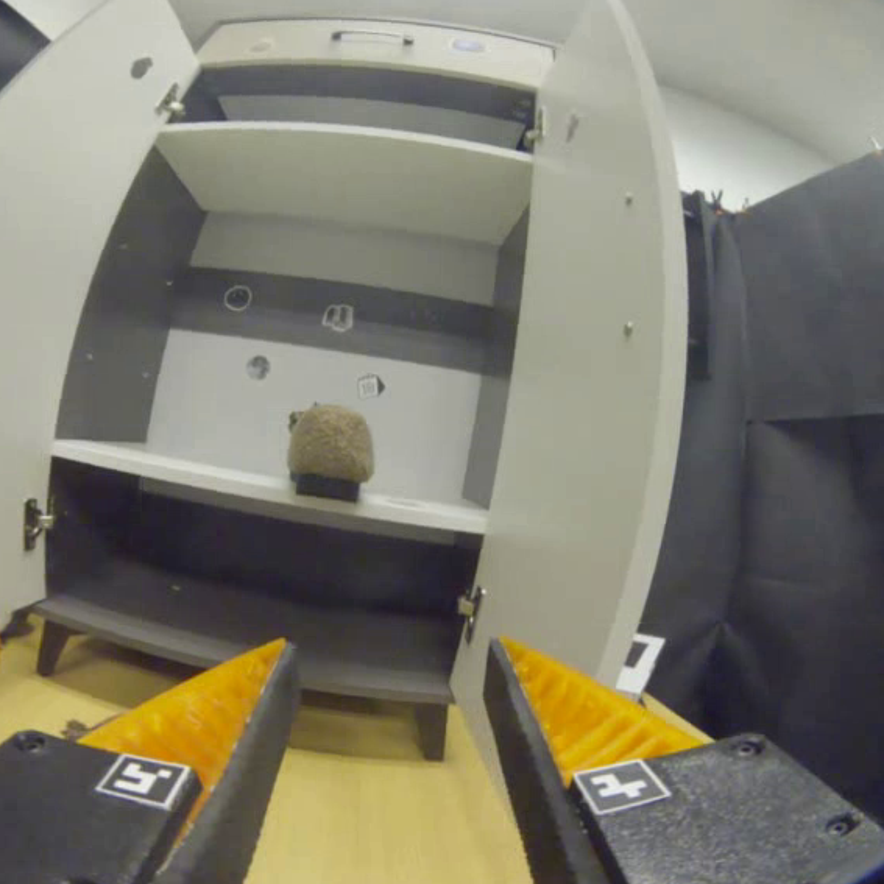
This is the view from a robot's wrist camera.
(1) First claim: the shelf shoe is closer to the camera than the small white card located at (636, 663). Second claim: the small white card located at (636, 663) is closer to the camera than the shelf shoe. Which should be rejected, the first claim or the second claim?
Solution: The second claim.
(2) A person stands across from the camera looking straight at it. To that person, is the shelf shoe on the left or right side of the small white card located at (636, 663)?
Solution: Right.
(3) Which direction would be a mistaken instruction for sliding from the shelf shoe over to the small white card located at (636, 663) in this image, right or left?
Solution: Left.
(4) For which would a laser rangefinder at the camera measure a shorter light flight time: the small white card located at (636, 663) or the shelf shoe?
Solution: The shelf shoe.
